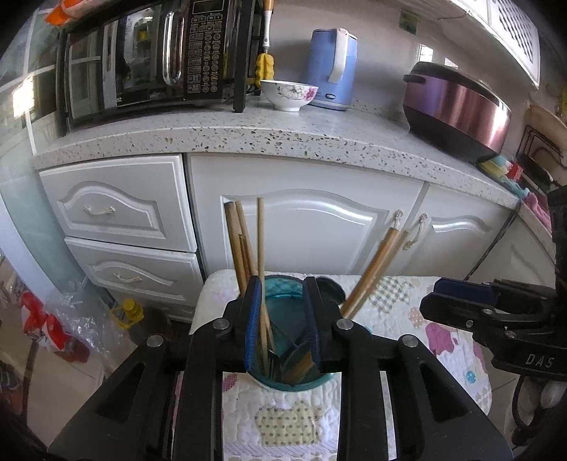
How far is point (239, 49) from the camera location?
26.9 cm

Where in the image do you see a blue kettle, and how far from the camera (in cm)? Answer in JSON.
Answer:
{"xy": [333, 67], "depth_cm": 40.2}

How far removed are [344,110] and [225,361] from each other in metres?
0.652

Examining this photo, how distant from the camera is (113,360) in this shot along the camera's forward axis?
1.249ft

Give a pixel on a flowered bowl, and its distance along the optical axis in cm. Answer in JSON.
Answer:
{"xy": [289, 94], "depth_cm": 35.8}

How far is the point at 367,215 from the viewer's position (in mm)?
403

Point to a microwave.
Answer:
(149, 57)

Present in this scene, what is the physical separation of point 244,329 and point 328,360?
0.034 meters

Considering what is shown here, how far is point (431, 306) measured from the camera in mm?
111

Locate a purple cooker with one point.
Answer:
(457, 106)

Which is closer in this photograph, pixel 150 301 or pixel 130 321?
pixel 130 321

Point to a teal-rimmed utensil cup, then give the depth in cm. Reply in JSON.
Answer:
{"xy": [284, 312], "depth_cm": 24.6}

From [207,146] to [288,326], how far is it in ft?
0.880

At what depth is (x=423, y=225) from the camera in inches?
16.11

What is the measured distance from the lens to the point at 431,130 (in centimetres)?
41.5

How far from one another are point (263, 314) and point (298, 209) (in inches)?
8.76

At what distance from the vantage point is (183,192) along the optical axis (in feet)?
1.133

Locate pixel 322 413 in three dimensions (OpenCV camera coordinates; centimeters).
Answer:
(5.8, 25.0, 22.1)

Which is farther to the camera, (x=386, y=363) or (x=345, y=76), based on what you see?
(x=345, y=76)

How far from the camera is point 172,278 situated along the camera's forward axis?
0.476 meters

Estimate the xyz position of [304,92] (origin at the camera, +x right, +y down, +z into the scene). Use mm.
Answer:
(46, -269, 358)

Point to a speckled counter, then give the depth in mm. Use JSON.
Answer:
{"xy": [266, 135], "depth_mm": 283}

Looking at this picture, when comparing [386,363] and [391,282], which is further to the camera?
[391,282]
